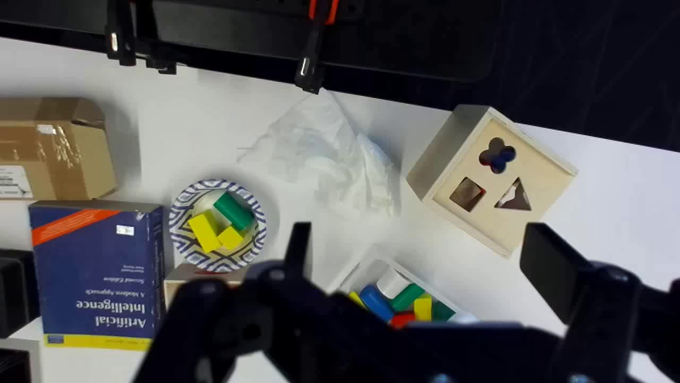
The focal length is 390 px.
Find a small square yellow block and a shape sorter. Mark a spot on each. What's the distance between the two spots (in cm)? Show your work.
Small square yellow block: at (230, 238), depth ≈ 61.1 cm
Shape sorter: at (518, 213), depth ≈ 49.3 cm
Gap across the image ≈ 40.1 cm
Depth gap = 61.1 - 49.3 = 11.8 cm
Total distance = √(gap across the image² + depth gap²) = √(40.1² + 11.8²) = 41.8 cm
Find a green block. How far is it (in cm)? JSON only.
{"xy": [234, 210], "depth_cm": 60.3}
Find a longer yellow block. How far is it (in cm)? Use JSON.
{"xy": [205, 231], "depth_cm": 60.9}
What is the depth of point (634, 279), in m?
0.114
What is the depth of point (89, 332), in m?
0.621
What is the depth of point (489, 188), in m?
0.484
